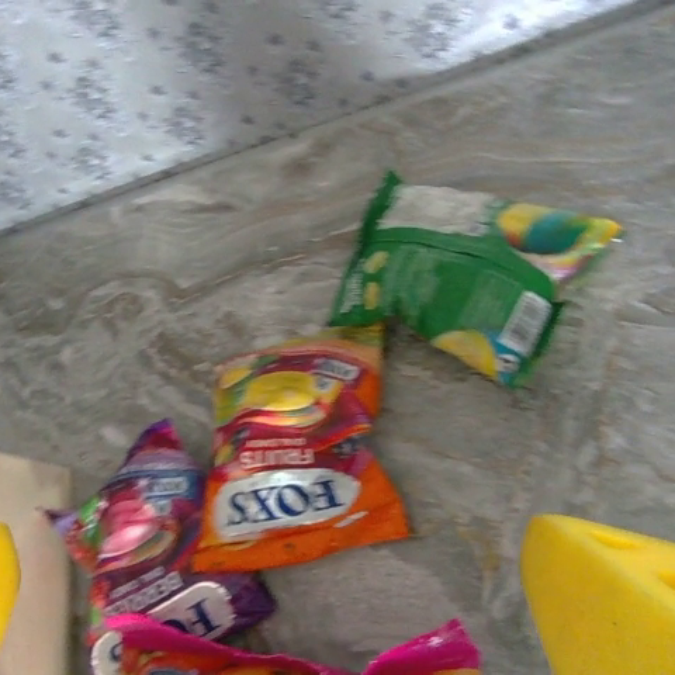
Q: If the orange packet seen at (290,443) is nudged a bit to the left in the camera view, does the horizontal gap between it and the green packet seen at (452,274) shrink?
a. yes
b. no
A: b. no
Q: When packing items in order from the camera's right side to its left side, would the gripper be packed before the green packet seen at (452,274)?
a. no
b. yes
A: a. no
